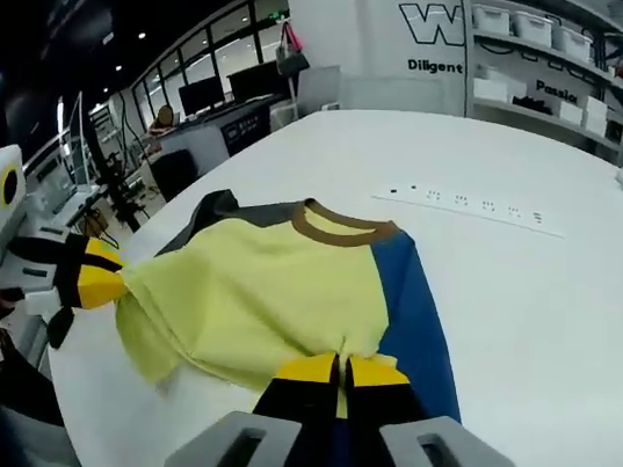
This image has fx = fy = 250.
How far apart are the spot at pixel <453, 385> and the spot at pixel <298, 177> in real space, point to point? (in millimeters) 399 mm
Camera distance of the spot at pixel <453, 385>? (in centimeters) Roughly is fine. Depth: 13 cm.
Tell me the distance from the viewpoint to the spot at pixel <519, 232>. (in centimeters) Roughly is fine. Somewhere near 23 cm.
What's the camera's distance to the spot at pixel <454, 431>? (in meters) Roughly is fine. Roughly 0.04 m.
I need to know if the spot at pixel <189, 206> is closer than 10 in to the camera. No.
